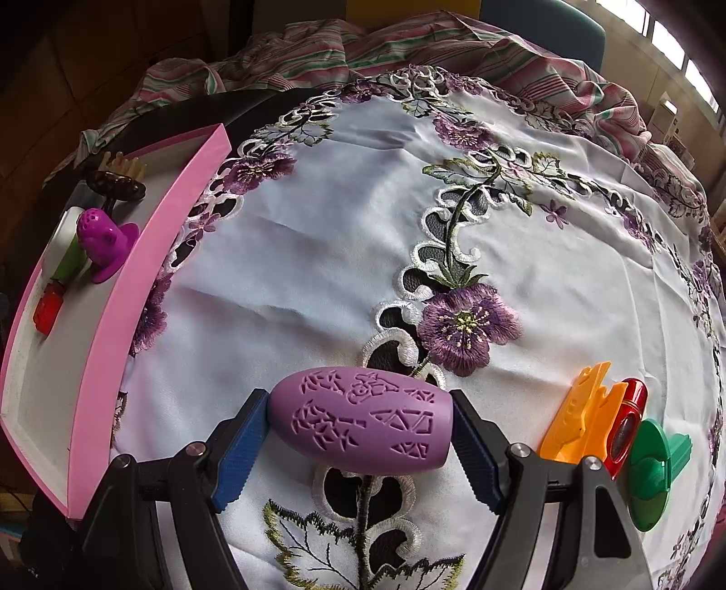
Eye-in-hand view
**Question:** From the camera, how far is the orange clip seen at (579, 410)?
**Answer:** approximately 9.5 centimeters

**Question:** From the camera, how far is the spot at pixel (150, 228)?
**Answer:** approximately 12.4 centimeters

**Question:** From the camera, how far is the spot at pixel (462, 405)?
**Answer:** approximately 9.6 centimeters

**Question:** From the camera, how far is the tray seen at (150, 268)?
**Answer:** approximately 13.1 centimeters

